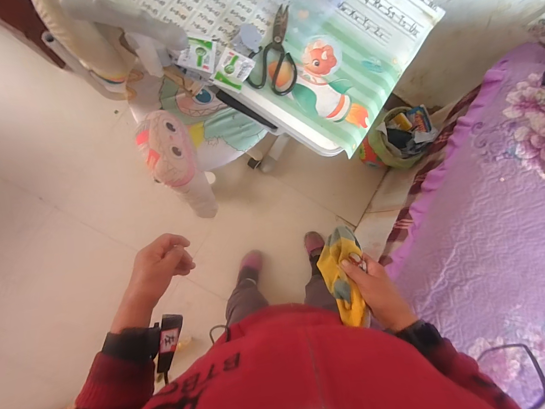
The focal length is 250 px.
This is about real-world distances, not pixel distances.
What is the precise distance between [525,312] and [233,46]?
3.184 ft

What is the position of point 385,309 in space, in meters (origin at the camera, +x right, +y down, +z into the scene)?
(0.163, 0.151, 0.361)

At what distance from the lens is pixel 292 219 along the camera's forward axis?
3.949 ft

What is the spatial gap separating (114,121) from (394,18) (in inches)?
44.10

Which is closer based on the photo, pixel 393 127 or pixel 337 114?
pixel 337 114

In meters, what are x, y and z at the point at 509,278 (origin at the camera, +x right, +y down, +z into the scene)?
(0.608, 0.190, 0.642)

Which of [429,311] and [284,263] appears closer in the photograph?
[429,311]

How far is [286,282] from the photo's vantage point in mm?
1150

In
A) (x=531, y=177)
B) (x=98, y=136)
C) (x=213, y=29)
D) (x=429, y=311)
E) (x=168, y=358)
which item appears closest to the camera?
(x=168, y=358)

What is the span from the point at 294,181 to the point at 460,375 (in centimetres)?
98.6

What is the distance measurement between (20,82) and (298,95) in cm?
121.2

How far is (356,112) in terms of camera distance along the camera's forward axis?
557 mm

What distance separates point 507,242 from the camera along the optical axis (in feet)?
2.127

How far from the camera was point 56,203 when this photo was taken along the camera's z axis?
1.068 meters

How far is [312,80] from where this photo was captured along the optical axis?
21.71 inches

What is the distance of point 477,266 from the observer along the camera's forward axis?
0.633 m

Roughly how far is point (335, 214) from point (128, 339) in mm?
1092

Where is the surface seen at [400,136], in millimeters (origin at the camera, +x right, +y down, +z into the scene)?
(527, -279, 1030)

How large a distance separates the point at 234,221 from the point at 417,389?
3.375 feet

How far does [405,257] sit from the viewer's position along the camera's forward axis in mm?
681

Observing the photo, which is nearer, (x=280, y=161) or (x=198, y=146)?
(x=198, y=146)

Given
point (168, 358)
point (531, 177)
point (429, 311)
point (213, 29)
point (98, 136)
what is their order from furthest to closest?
point (98, 136)
point (531, 177)
point (429, 311)
point (213, 29)
point (168, 358)

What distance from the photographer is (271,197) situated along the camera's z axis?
118.9 cm
